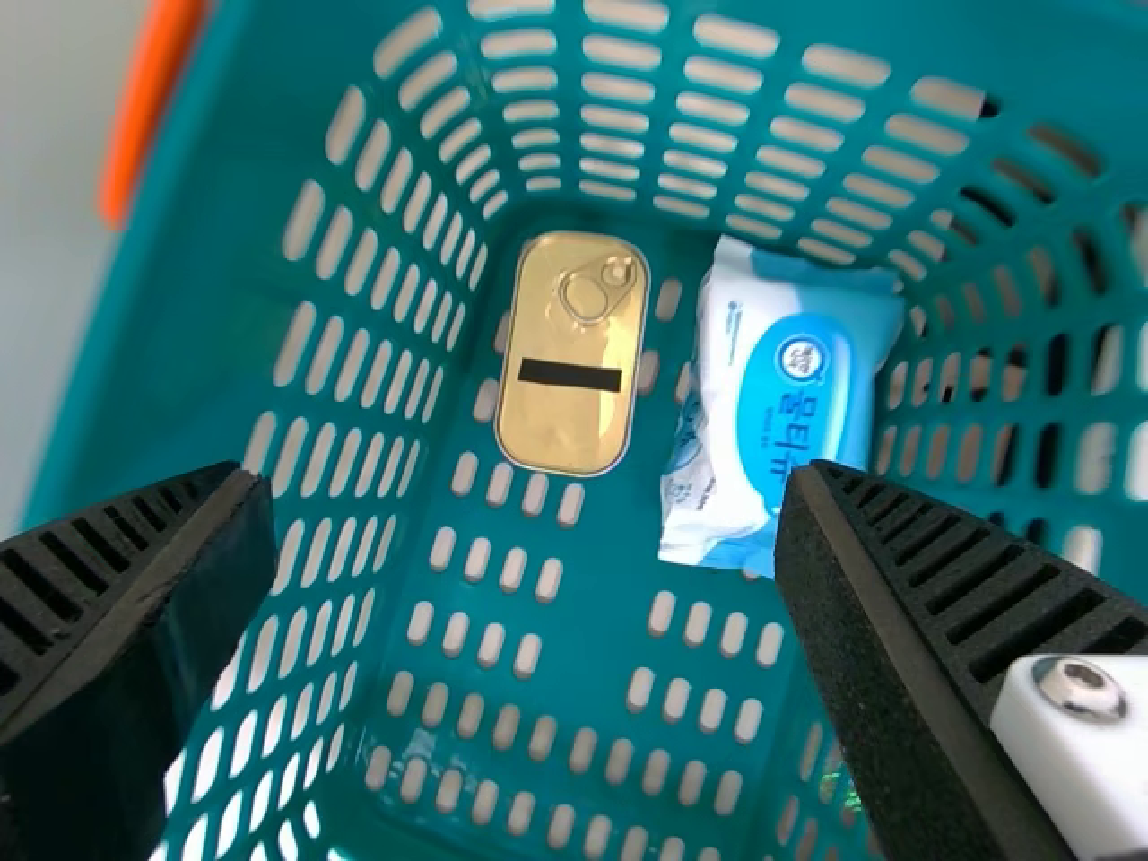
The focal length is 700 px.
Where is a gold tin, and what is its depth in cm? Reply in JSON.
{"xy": [571, 352], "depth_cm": 29.5}
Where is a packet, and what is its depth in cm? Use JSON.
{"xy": [781, 404], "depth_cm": 28.5}
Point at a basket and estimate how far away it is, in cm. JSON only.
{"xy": [182, 305], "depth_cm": 15.3}
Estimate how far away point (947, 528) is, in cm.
9.4
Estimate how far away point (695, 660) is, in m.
0.334
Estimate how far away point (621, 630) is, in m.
0.336
